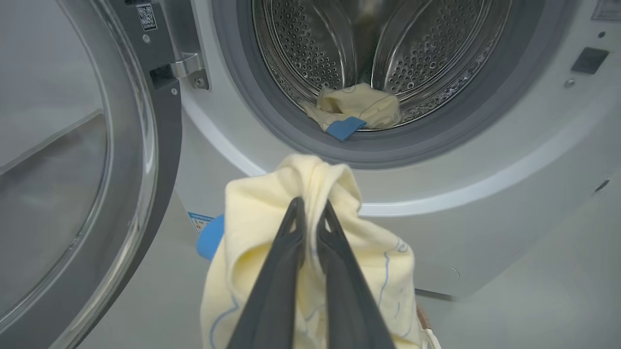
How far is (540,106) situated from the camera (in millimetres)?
243

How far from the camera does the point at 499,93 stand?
0.244m

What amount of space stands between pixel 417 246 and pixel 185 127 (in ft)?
1.302

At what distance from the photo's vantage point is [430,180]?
32.6 centimetres

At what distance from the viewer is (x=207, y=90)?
290 millimetres

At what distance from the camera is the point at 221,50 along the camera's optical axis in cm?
25.6

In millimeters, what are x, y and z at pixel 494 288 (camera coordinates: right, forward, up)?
(407, 521, -269)

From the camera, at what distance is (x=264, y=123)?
0.303m

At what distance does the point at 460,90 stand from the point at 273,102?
23.3 cm

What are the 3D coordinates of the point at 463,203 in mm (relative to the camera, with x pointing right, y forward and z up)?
(203, 318, -48)

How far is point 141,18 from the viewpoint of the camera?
0.198 meters

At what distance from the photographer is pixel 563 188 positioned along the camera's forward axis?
0.921 ft

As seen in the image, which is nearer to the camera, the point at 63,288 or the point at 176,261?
the point at 63,288

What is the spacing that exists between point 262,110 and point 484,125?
0.256 meters

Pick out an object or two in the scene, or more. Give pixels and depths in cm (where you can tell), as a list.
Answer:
- washing machine door [122, 146]
- clothes [359, 106]: 36.8 cm

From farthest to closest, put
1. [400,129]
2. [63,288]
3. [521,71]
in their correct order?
[400,129] → [521,71] → [63,288]

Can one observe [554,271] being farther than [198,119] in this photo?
Yes

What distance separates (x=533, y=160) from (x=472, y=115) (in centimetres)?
9.1
